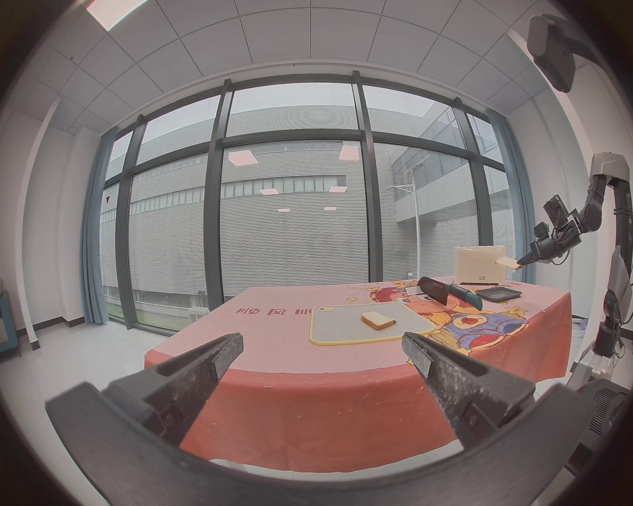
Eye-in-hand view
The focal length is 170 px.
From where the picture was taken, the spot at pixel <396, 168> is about 1.48 m away.
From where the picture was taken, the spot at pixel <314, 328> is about 0.34 m away.
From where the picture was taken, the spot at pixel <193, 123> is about 1.41 m away.
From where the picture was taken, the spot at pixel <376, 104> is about 1.48 m away.
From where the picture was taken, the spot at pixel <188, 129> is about 1.41 m away.
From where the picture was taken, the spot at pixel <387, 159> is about 1.48 m away.
